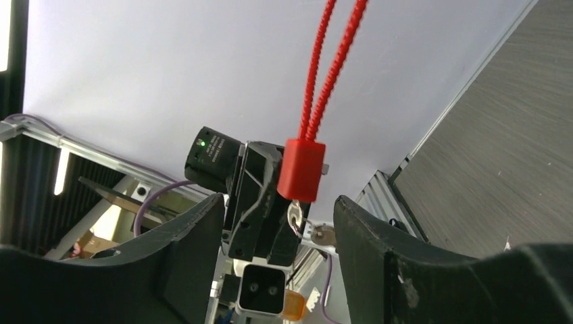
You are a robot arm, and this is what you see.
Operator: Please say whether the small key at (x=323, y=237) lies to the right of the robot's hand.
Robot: yep
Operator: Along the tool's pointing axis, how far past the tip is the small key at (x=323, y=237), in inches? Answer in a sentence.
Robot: The forward distance from the fingertips along the approach axis to the small key at (x=323, y=237) is 5.8 in.
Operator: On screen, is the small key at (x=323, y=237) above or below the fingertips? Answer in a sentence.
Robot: In the picture, the small key at (x=323, y=237) is below the fingertips.
